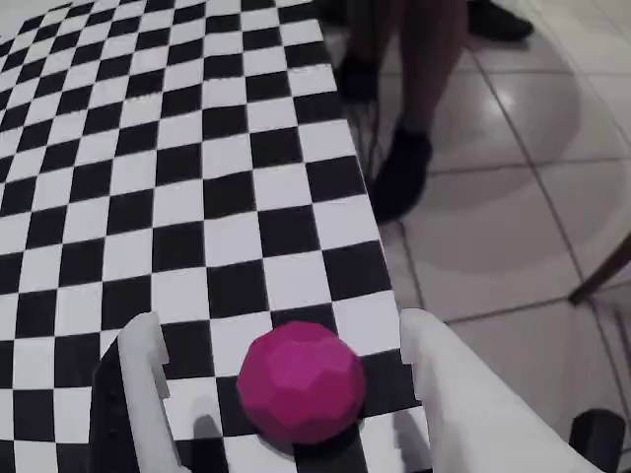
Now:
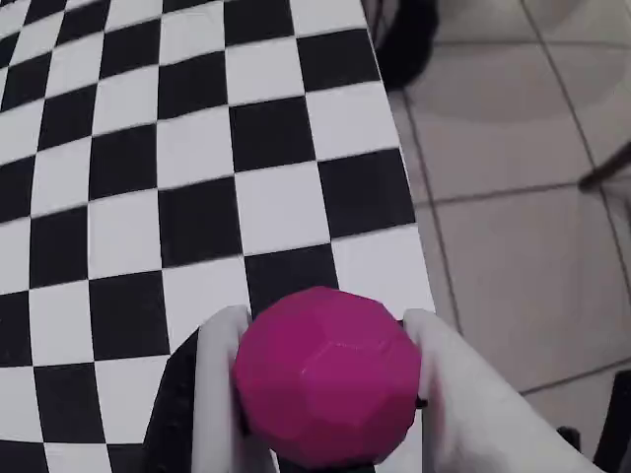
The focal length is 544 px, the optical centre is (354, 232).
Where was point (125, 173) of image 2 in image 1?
[181, 254]
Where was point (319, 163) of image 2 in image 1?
[323, 251]
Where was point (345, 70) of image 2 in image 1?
[342, 186]
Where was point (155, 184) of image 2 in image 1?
[204, 262]
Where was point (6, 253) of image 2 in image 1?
[81, 304]
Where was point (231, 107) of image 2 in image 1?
[259, 212]
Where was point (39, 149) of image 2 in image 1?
[109, 231]
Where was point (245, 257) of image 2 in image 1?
[272, 312]
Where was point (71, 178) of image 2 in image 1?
[137, 255]
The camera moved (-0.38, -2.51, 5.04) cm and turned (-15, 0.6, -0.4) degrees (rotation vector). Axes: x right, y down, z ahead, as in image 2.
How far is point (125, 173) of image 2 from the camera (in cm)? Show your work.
Match in image 1: (181, 254)
Lens distortion: too large to triangulate
Depth by eye: about 12.7 cm
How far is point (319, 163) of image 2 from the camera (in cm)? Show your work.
Match in image 1: (323, 251)
Lens distortion: small
With the camera's turn undone = (323, 251) rotated by (15, -0.6, 0.4) degrees = (317, 106)
Parallax in y = 106 - 163 = -57 px
Pixels from centre = 106 - 232 = -126 px
Depth = (focal length * move down - pixels from centre * move ahead) / parallax = (544 * (-2.51) - (-126) * 5.04) / (-57) = (-1365.44 - (-635.04)) / (-57) = -730.4 / (-57) = 12.8 cm
